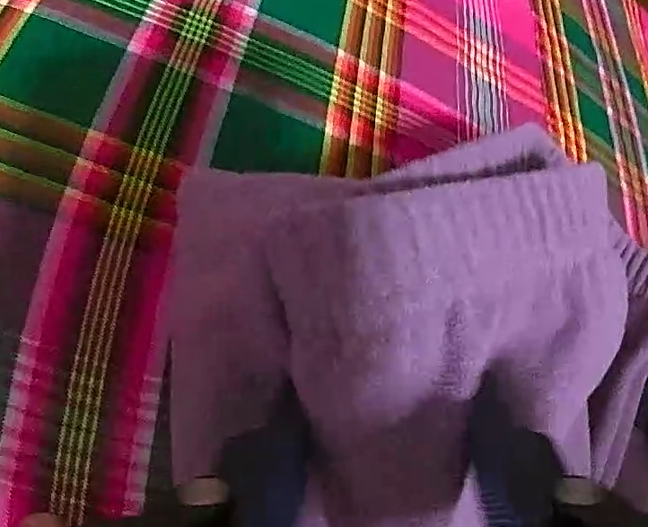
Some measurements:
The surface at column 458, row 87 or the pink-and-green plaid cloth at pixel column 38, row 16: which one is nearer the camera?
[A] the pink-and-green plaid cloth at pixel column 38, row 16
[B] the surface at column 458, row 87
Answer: A
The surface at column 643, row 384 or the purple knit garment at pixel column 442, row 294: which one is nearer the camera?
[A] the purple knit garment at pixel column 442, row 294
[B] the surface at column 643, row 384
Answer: A
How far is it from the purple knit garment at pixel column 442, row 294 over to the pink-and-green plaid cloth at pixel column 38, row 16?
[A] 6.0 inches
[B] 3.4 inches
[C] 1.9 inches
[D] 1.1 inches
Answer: A
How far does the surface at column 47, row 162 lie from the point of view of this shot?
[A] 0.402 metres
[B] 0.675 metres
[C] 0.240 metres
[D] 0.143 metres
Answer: D
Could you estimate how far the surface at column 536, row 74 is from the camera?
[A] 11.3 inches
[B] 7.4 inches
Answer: A
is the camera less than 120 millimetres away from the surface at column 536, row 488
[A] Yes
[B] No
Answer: A
